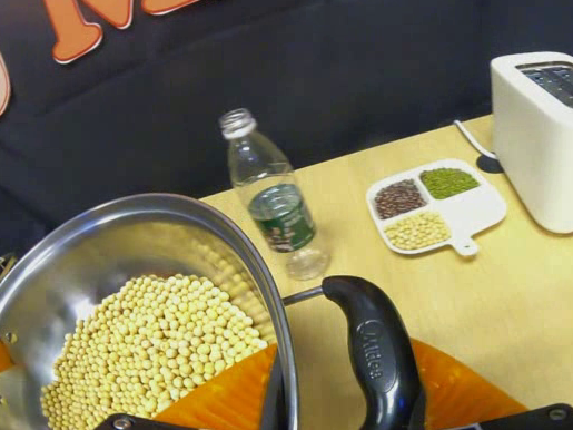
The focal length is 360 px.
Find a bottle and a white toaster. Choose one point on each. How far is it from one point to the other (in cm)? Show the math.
Bottle: at (264, 177), depth ≈ 33.4 cm
White toaster: at (570, 116), depth ≈ 26.7 cm
Offset across the image ≈ 28.8 cm
Depth offset = 33.4 - 26.7 = 6.7 cm
Straight-line distance = sqrt(offset across the image^2 + depth offset^2) = sqrt(28.8^2 + 6.7^2) = 29.6 cm
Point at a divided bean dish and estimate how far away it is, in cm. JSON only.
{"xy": [436, 205], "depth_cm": 43.3}
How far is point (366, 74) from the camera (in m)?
0.633
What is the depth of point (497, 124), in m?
0.447
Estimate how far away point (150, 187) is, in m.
0.700
